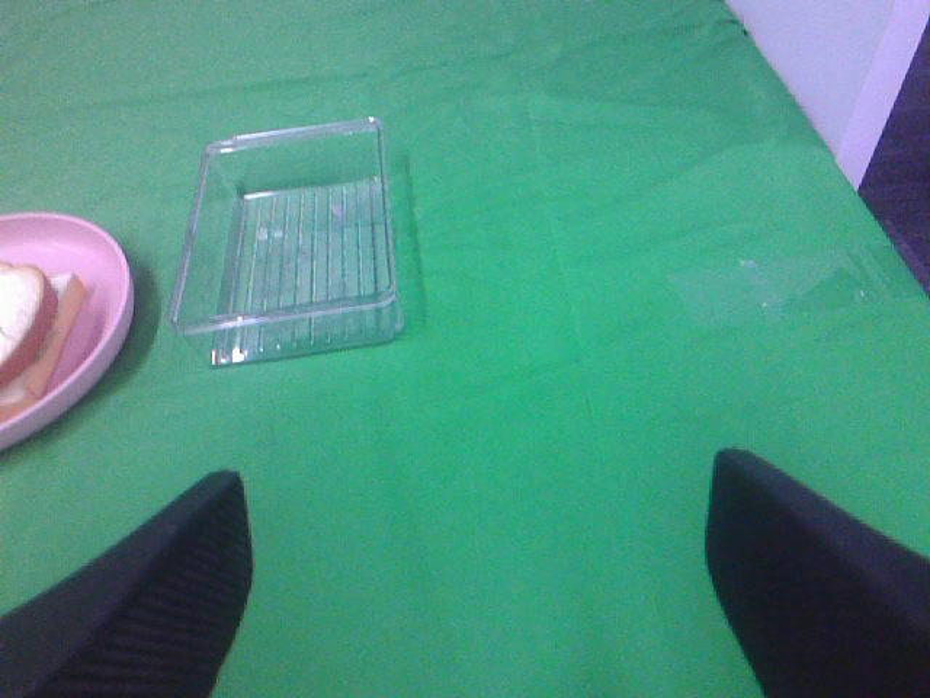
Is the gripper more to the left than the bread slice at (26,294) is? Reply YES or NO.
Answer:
NO
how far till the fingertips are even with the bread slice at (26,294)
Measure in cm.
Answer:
33.6 cm
